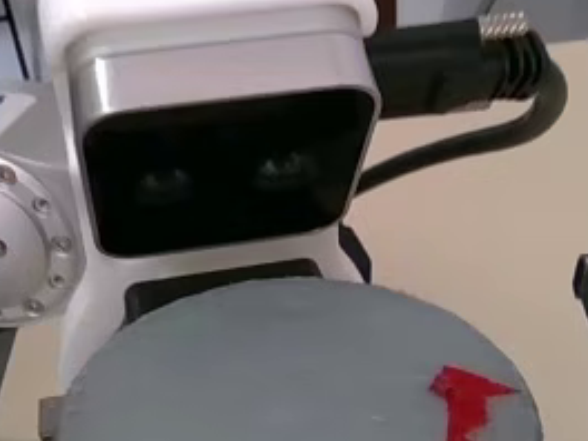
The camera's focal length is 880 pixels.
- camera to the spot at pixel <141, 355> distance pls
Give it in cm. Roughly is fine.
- About 9 cm
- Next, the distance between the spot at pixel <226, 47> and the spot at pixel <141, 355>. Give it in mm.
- About 44 mm
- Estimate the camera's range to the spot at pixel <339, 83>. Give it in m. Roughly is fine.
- About 0.11 m
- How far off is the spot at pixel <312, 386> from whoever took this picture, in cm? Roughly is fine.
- About 8 cm
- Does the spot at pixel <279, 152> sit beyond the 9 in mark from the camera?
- No
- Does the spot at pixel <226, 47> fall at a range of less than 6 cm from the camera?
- No
